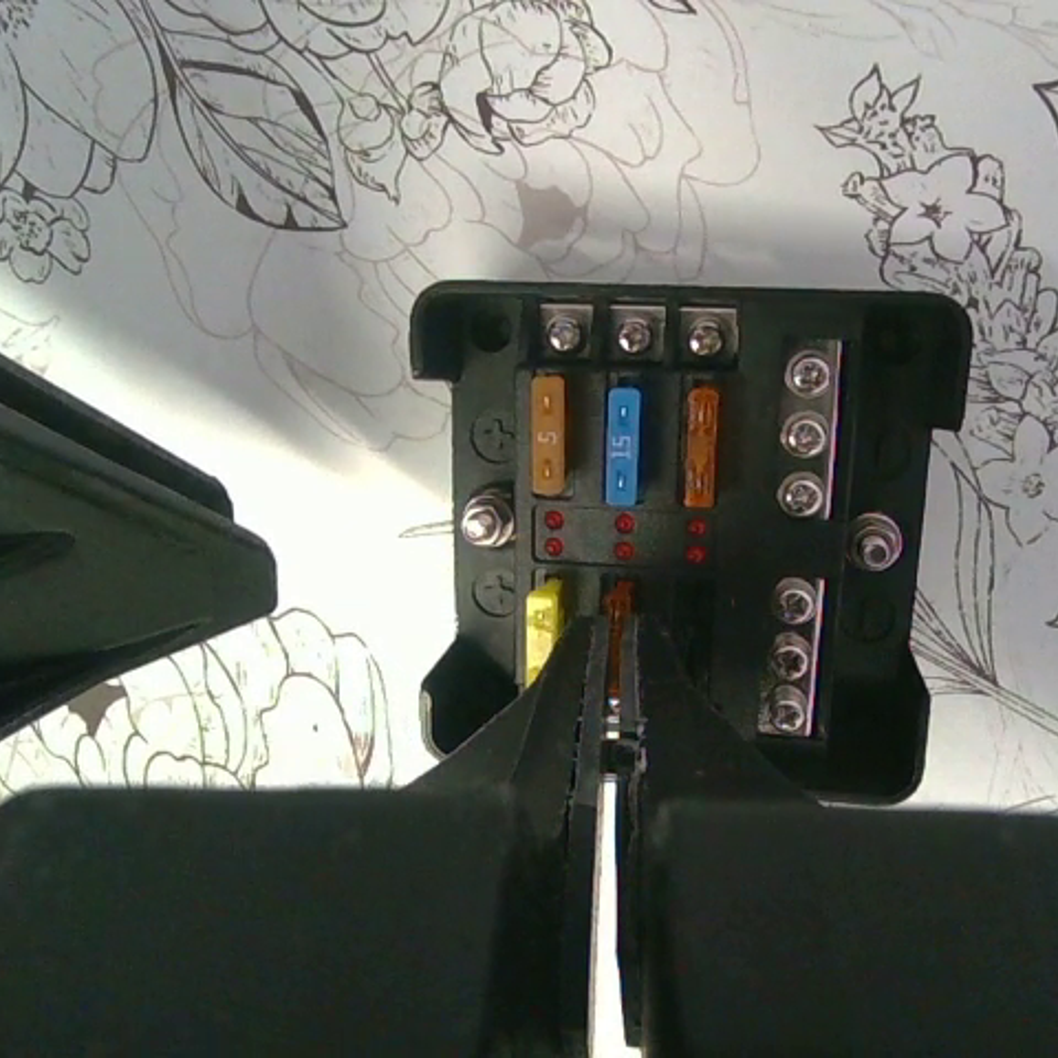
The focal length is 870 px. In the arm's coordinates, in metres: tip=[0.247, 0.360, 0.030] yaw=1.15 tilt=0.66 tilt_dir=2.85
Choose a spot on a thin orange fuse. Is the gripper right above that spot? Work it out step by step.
Thin orange fuse: pixel (620, 600)
Spot straight below the gripper: (613, 586)
Error right in the picture ≈ 0.004 m
Error up in the picture ≈ 0.005 m
Picture right, in the arm's axes = (cos(yaw), sin(yaw)) = (cos(1.15), sin(1.15)) = (0.408, 0.913)
Picture up, in the arm's axes = (-sin(yaw), cos(yaw)) = (-0.913, 0.408)
Move = error right × picture right + error up × picture up = 0.004 × (0.408, 0.913) + 0.005 × (-0.913, 0.408) = (-0.003, 0.006) m
Goal = tip + move = (0.247, 0.360) + (-0.003, 0.006) = (0.244, 0.366) m
Length of the move = √((-0.003)² + 0.006²) = 0.007 m
Lined up (within 0.02 m)? 0.007 < 0.02, so yes
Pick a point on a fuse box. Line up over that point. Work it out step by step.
Fuse box: pixel (622, 536)
Spot straight below the gripper: (613, 586)
Error right in the picture ≈ 0.005 m
Error up in the picture ≈ 0.016 m
Picture right, in the arm's axes = (cos(yaw), sin(yaw)) = (cos(1.15), sin(1.15)) = (0.408, 0.913)
Picture up, in the arm's axes = (-sin(yaw), cos(yaw)) = (-0.913, 0.408)
Move = error right × picture right + error up × picture up = 0.005 × (0.408, 0.913) + 0.016 × (-0.913, 0.408) = (-0.013, 0.011) m
Goal = tip + move = (0.247, 0.360) + (-0.013, 0.011) = (0.234, 0.371) m
Length of the move = √((-0.013)² + 0.011²) = 0.017 m
Already lined up (within 0.02 m)? 0.017 < 0.02, so yes
